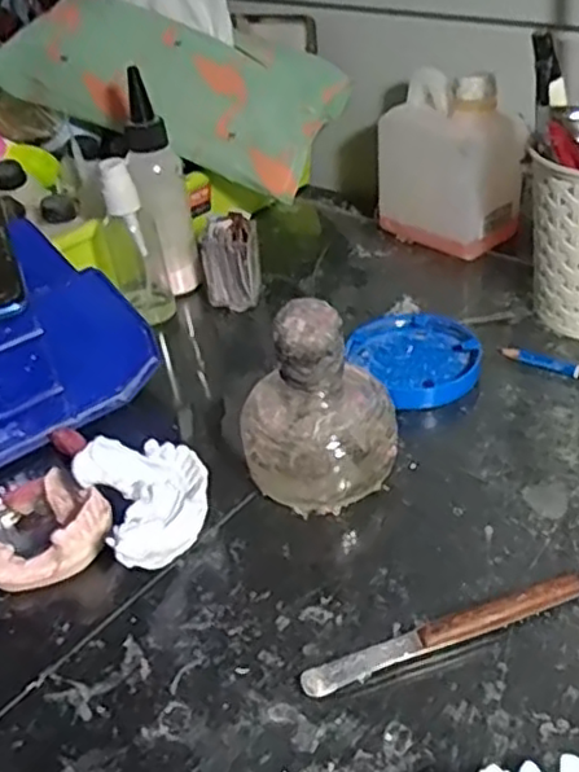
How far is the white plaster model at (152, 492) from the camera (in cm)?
36.6
